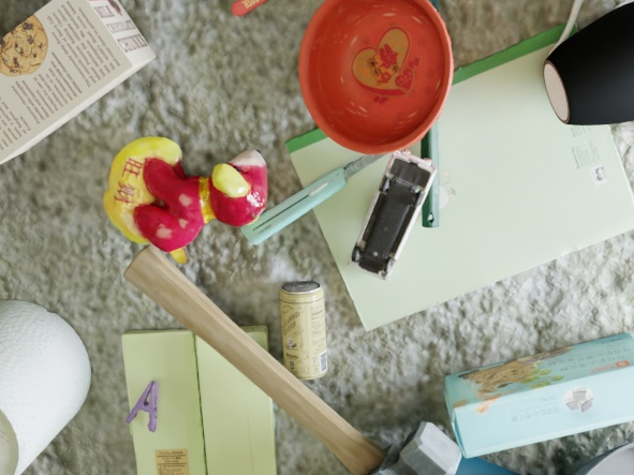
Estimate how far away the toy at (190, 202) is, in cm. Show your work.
Opposite edges: (103, 200), (267, 200)
Real size: about 13.5 cm
Size in pixels = 267 - 103 = 164 px
Focal length: about 980 px
Distance from the camera = focal length * real size / size in pixels = 980 * 13.5 / 164 = 80.7 cm
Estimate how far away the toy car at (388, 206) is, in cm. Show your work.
Opposite edges: (416, 157), (368, 272)
Real size: about 10.3 cm
Size in pixels = sqrt((416 - 368)^2 + (272 - 157)^2) = 125 px
Distance from the camera = focal length * real size / size in pixels = 980 * 10.3 / 125 = 80.8 cm
